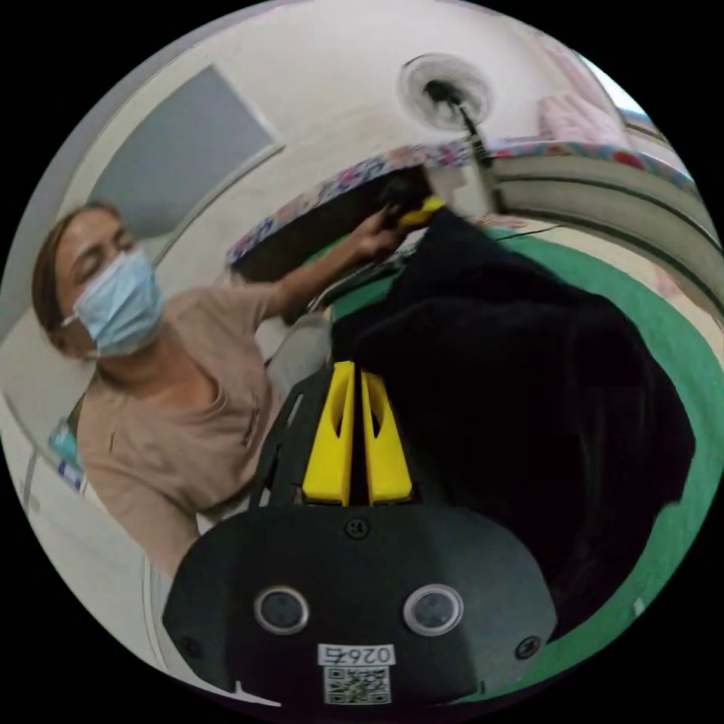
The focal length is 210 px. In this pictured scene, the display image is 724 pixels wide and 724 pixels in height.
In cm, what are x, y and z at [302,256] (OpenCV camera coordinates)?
(-49.9, -89.1, 153.4)

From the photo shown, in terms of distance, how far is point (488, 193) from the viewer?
4.443 feet

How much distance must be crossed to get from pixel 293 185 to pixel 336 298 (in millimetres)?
1162

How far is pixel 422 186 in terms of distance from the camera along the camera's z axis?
4.057ft

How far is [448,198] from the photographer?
134.3 centimetres

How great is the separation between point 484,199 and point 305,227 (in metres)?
1.606

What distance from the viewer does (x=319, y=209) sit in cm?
130.1

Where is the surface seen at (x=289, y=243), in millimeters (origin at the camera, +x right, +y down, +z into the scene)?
(-588, -971, 1449)

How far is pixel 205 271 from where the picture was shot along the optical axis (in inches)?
63.23

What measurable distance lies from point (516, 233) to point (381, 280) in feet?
2.329

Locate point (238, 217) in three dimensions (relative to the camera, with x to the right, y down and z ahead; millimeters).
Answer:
(-1078, -1276, 1366)

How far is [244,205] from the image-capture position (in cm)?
131.0

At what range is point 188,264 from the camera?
1526 mm

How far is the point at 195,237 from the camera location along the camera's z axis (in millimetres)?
1385

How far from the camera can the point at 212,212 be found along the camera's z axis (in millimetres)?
1279
